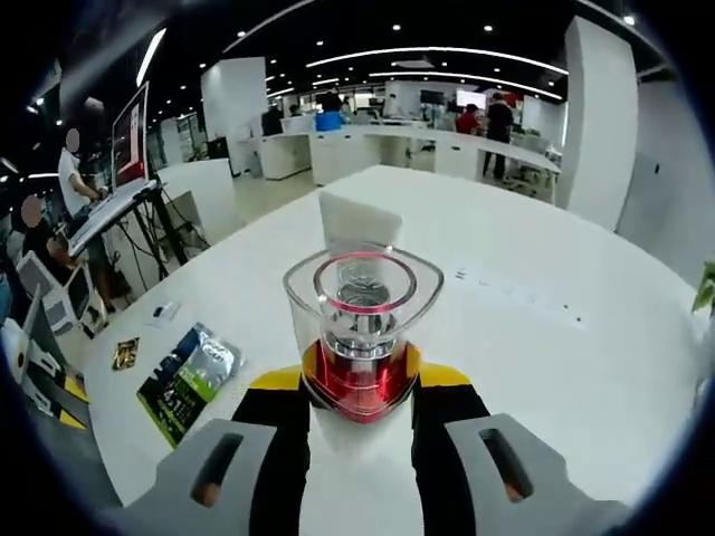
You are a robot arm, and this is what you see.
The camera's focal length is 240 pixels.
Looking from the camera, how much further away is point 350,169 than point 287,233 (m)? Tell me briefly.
The depth of point 350,169 exceeds that of point 287,233 by 2.14 metres.
